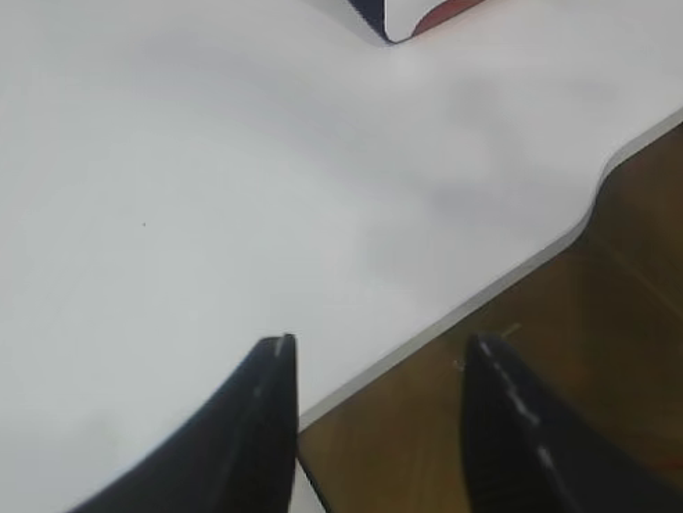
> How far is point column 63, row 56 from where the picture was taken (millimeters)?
516 mm
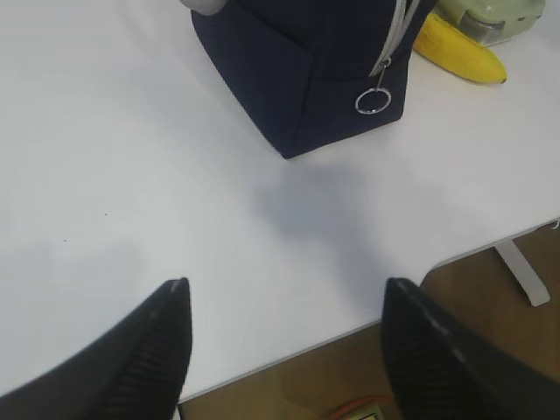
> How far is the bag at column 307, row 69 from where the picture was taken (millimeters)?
325 mm
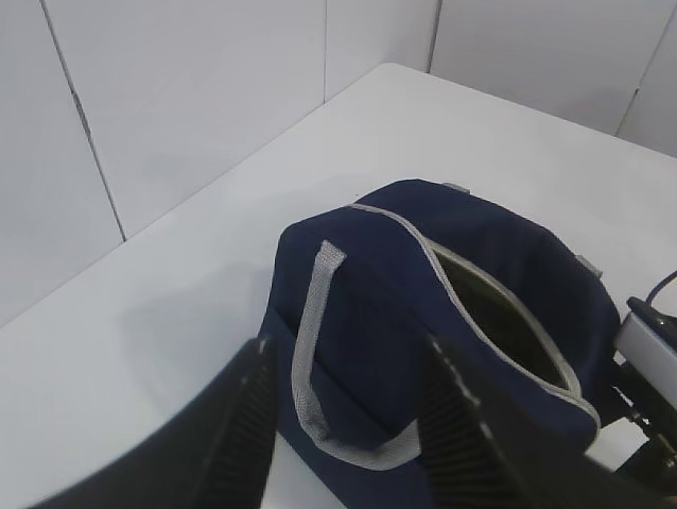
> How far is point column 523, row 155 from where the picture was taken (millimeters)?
783 mm
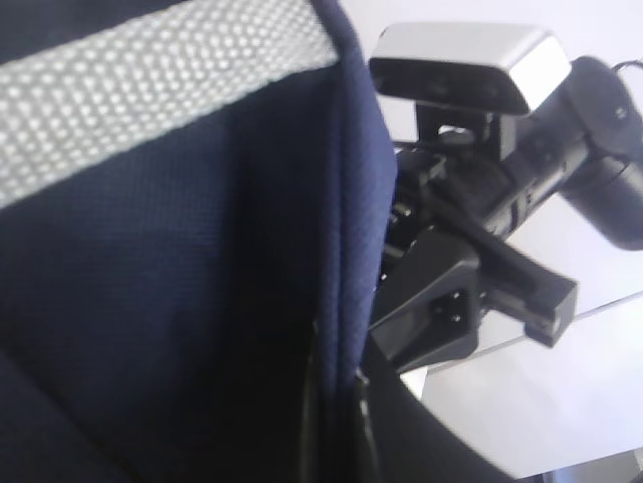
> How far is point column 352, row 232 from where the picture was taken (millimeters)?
91 mm
